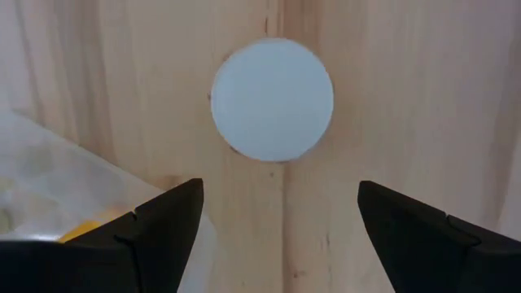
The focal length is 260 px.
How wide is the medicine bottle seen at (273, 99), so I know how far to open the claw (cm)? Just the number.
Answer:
4.5
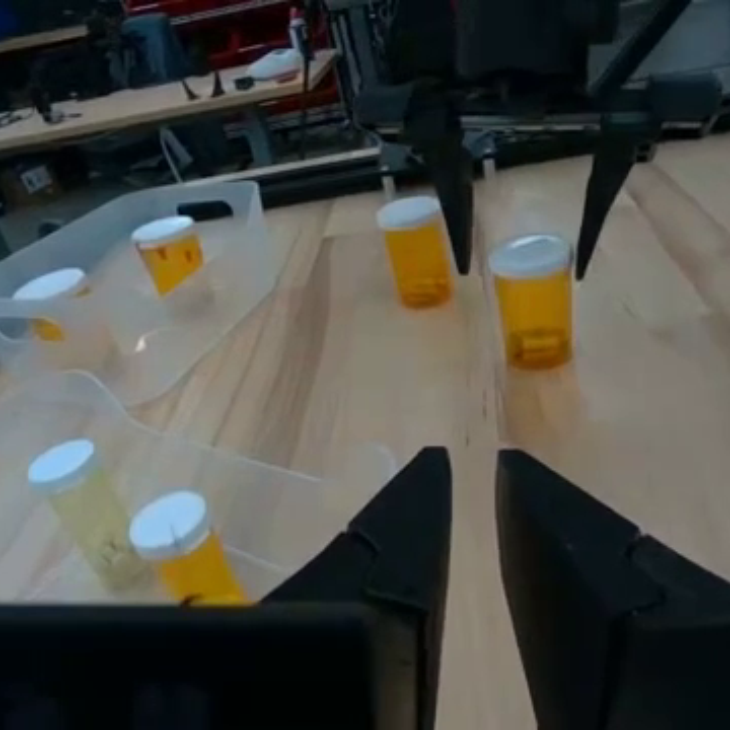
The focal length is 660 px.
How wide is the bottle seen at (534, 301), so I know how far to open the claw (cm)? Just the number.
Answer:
4.0
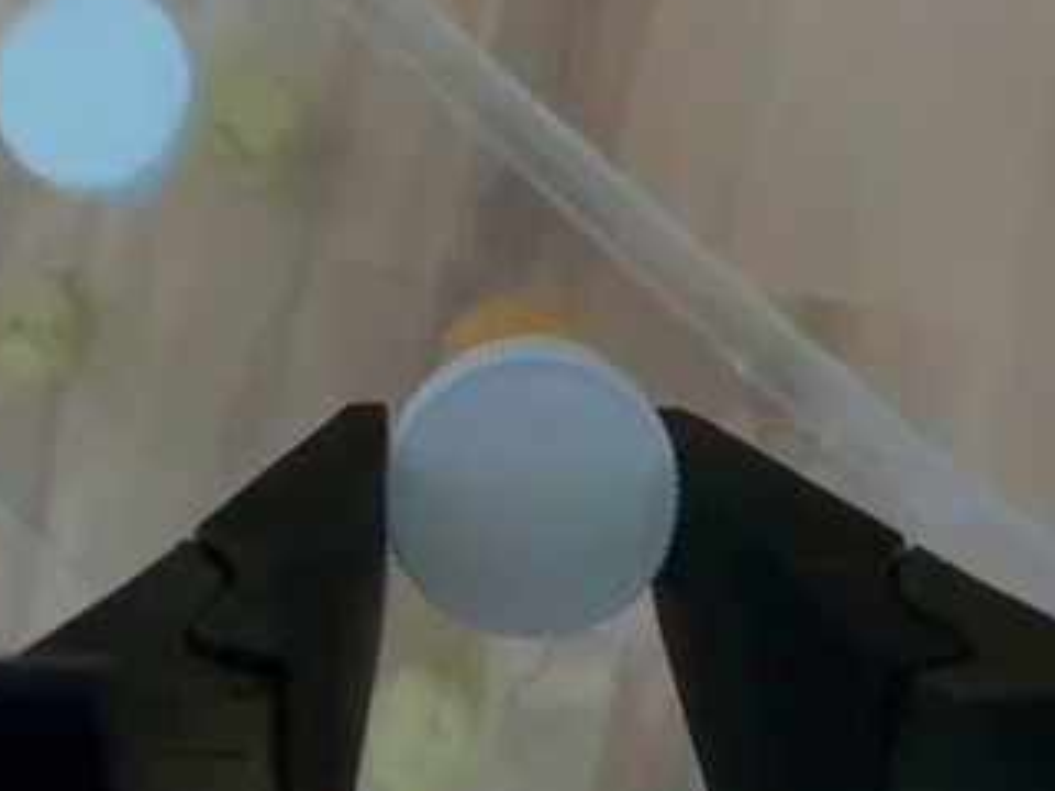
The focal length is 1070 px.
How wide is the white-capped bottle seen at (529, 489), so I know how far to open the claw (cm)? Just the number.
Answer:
2.8
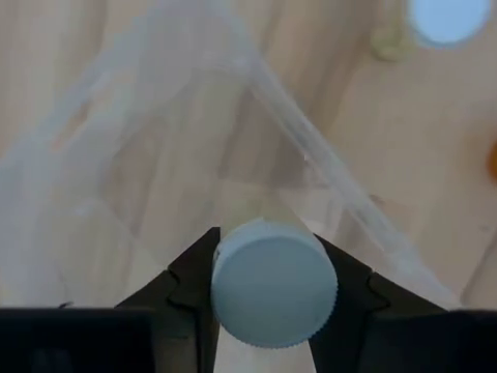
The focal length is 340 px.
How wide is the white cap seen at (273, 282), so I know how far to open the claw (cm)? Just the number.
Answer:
2.6
